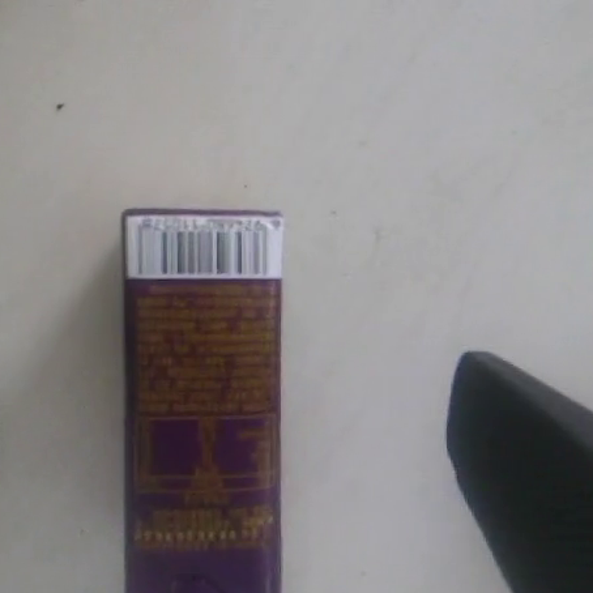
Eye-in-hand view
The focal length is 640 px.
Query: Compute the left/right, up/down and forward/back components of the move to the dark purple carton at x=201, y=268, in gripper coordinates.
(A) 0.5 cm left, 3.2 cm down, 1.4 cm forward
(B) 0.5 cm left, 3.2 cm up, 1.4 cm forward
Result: B
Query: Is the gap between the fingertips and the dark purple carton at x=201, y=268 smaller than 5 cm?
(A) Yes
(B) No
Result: A
